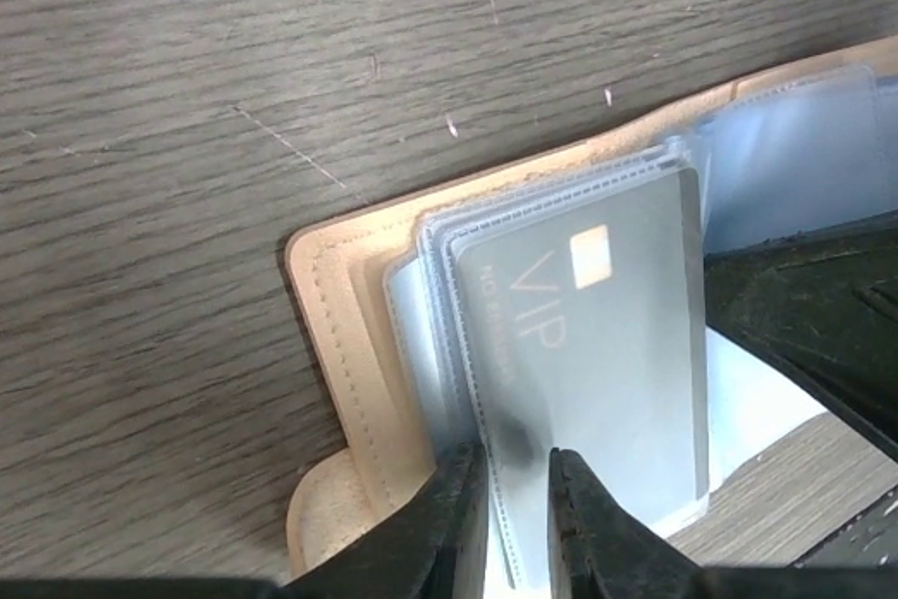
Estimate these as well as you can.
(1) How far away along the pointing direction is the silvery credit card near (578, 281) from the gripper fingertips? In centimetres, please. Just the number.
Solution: 2.2
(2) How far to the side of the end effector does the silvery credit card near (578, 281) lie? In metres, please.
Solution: right 0.013
